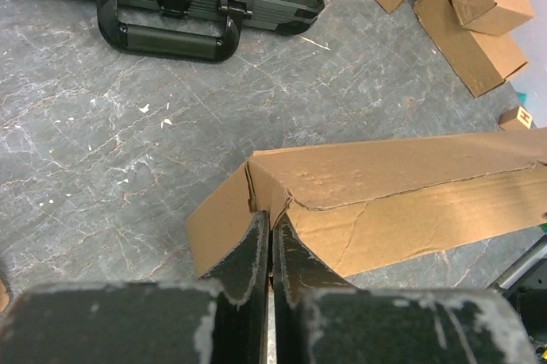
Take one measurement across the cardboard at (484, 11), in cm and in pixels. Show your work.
Physical size: about 10.9 cm
Endpoints: (456, 11), (533, 11)
Apparent size = 533 - 456 = 77 px
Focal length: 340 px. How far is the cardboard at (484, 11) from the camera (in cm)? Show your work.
Distance = focal length * physical size / apparent size = 340 * 10.9 / 77 = 48.1 cm
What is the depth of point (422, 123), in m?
0.482
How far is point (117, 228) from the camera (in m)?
0.297
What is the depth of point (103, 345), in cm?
3.0
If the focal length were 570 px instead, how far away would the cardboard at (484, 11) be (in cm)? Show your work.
Distance = focal length * physical size / apparent size = 570 * 10.9 / 77 = 80.7 cm
